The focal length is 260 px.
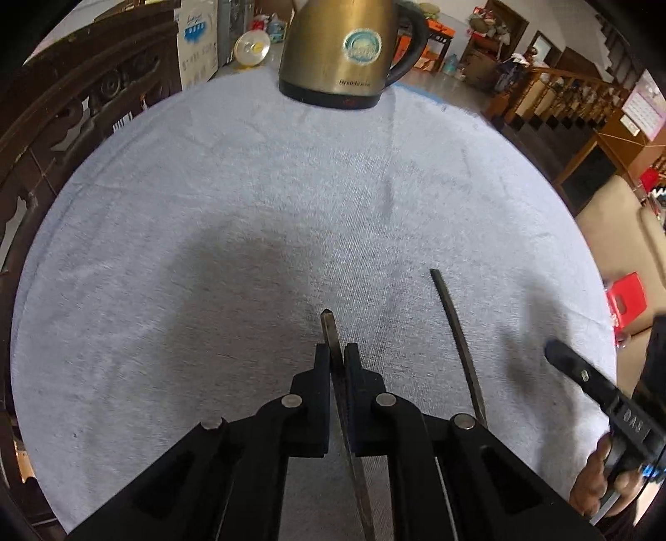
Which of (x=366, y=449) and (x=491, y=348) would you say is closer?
(x=366, y=449)

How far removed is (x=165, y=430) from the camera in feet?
0.336

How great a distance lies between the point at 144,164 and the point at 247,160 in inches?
4.34

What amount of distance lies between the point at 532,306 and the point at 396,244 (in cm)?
15.2

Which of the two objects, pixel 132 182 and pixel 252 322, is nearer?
pixel 252 322

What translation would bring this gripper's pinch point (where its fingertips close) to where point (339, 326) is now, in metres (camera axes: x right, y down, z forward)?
(0.004, -0.011, 0.018)

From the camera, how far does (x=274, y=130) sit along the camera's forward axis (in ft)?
0.721

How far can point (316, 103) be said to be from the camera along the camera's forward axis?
255 millimetres

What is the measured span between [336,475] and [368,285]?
11.8 centimetres

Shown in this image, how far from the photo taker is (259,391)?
0.125 metres

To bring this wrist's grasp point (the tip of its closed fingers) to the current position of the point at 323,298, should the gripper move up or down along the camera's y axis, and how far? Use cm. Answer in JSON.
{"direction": "up", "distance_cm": 2.7}

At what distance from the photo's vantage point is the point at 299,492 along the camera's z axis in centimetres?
10.3

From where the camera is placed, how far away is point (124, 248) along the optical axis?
140 mm

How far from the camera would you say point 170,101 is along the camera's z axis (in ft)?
0.756

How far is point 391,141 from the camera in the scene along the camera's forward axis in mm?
247

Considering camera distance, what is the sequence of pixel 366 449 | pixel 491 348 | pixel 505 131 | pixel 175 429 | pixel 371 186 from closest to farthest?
pixel 366 449
pixel 175 429
pixel 491 348
pixel 371 186
pixel 505 131

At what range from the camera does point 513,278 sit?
0.198m

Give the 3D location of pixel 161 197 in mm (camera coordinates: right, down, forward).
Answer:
(-139, -71, 163)

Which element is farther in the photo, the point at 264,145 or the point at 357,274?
the point at 264,145

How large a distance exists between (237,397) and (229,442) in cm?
6.5

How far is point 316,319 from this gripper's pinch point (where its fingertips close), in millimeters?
25

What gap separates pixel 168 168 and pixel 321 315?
7.46 inches

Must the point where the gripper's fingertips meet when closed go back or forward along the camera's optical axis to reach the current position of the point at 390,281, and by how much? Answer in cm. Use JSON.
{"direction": "forward", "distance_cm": 3.8}

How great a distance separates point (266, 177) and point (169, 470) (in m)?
0.200

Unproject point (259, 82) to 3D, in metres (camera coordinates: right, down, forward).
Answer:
(-0.109, -0.297, 0.274)

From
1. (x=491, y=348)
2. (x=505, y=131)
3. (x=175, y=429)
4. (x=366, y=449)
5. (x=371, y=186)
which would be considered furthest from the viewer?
(x=505, y=131)

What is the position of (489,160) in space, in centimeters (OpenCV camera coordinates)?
(22.7, -18.2, 29.0)
